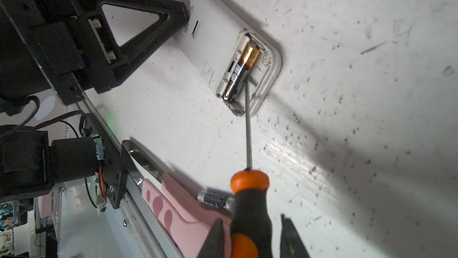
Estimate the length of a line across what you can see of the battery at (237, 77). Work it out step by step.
Actual size ≈ 4.4 cm
Opposite edges: (225, 102), (255, 44)
Apparent size = √((255 − 225)² + (102 − 44)²) = 65 px
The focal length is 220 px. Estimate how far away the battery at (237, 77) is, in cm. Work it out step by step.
Distance = focal length × actual size / apparent size = 220 × 4.4 / 65 = 14.9 cm
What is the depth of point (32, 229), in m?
0.979
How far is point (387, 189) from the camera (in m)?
0.105
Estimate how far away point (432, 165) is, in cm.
9.4
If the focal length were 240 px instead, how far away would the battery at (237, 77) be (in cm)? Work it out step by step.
Distance = focal length × actual size / apparent size = 240 × 4.4 / 65 = 16.2 cm
